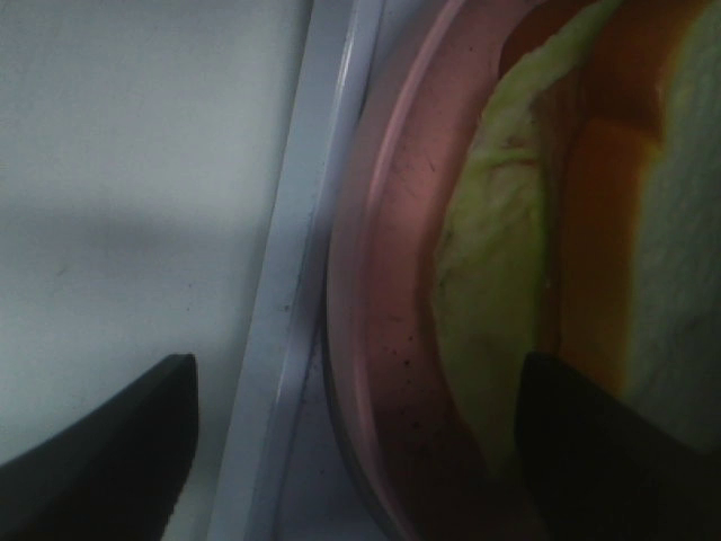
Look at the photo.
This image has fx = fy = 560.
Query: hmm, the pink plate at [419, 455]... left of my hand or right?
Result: right
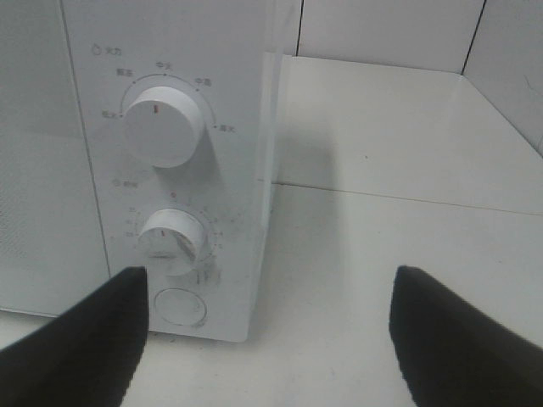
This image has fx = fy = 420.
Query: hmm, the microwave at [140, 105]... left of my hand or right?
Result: left
